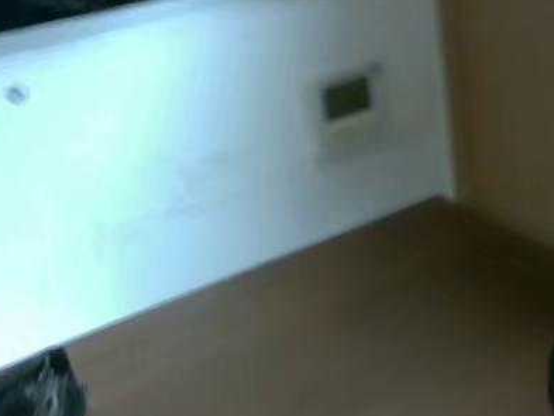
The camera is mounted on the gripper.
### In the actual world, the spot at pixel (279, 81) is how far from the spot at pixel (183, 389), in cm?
about 41 cm

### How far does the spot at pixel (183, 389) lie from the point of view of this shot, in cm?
about 52 cm

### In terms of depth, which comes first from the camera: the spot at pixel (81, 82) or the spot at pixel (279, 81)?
the spot at pixel (81, 82)

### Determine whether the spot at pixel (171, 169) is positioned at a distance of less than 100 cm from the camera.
yep

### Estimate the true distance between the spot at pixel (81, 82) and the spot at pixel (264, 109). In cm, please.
about 23 cm

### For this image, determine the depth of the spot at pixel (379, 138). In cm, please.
about 72 cm

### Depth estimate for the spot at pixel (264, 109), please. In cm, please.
about 63 cm

